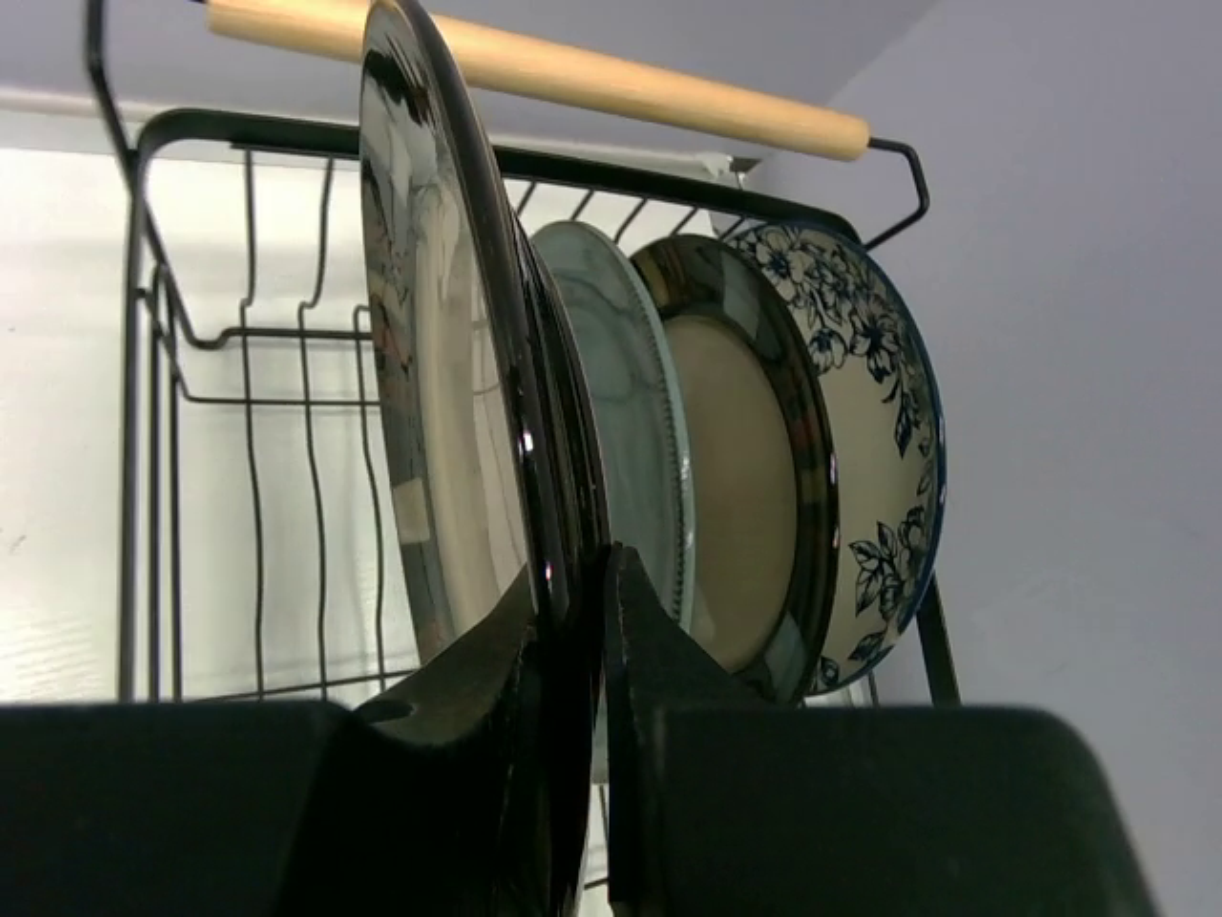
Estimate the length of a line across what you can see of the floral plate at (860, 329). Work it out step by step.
Actual span ≈ 17.2 cm
Edge pixels: (817, 230), (896, 641)
Apparent span = sqrt((896 - 817)^2 + (641 - 230)^2) = 419 px
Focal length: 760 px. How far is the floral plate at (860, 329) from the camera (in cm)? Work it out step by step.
Distance from the camera = focal length * actual span / apparent span = 760 * 17.2 / 419 = 31.2 cm
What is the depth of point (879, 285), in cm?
29.2
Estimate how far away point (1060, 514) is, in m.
0.407
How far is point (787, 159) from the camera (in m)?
0.555
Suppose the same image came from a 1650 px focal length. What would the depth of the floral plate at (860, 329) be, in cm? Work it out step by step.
Distance from the camera = focal length * actual span / apparent span = 1650 * 17.2 / 419 = 67.7 cm
